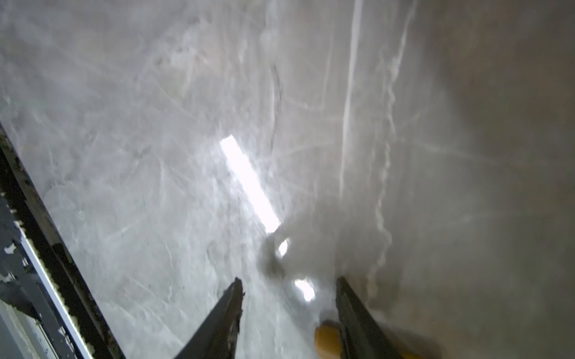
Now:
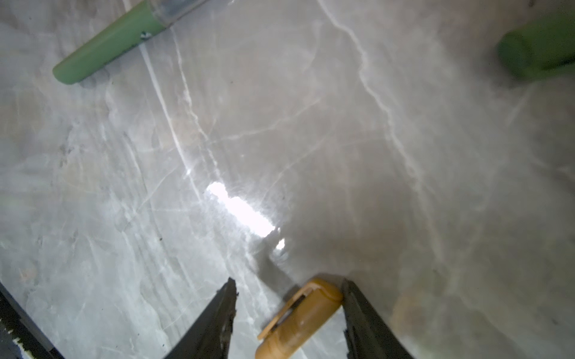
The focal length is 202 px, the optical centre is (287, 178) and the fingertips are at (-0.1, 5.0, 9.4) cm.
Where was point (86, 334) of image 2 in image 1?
[116, 258]
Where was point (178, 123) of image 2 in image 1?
[362, 92]
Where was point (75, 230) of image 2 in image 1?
[148, 147]
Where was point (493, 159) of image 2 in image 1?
out of view
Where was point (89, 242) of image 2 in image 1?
[161, 168]
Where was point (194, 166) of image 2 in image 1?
[356, 154]
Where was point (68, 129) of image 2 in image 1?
[189, 22]
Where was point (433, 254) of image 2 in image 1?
out of view
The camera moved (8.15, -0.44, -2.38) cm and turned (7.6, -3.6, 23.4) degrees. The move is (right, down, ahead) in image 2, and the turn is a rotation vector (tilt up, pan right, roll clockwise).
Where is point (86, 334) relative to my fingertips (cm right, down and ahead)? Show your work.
Match in image 1: (116, 258)
Lens distortion: small
Corrected for the turn = (116, 258) rotated by (-7.6, 3.6, -23.4) degrees = (175, 349)
Shift in x = 175 - 86 = 89 px
Pixels from centre = 175 - 287 = -112 px
Depth = (focal length * move right - pixels from centre * move ahead) / shift = (202 * 8.15 - (-112) * (-2.38)) / 89 = (1646.3 - 266.56) / 89 = 1379.74 / 89 = 15.5 cm
Right of the camera ≈ -15.4 cm
Down from the camera ≈ 11.2 cm
From the fingertips = (right, down, depth) - fingertips = (-15.4, 11.2, 15.5) - (-0.1, 5.0, 9.4) = (-15.3, 6.2, 6.1) cm
Would the fingertips close on that exact spot? no
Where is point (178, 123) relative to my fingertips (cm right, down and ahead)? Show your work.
Match in image 1: (362, 92)
Lens distortion: small
Corrected for the turn = (362, 92) rotated by (-7.6, 3.6, -23.4) degrees = (338, 96)
Shift in x = 338 - 178 = 160 px
Pixels from centre = 338 - 287 = 51 px
Depth = (focal length * move right - pixels from centre * move ahead) / shift = (202 * 8.15 - 51 * (-2.38)) / 160 = (1646.3 - (-121.38)) / 160 = 1767.68 / 160 = 11.0 cm
Right of the camera = (x - centre x) * depth / focal length = (178 - 287) * 11.0 / 202 = -5.9 cm
Down from the camera = (y - centre y) * depth / focal length = (123 - 178) * 11.0 / 202 = -3.0 cm
From the fingertips = (right, down, depth) - fingertips = (-5.9, -3.0, 11.0) - (-0.1, 5.0, 9.4) = (-5.8, -8.0, 1.6) cm
Would the fingertips close on that exact spot? no
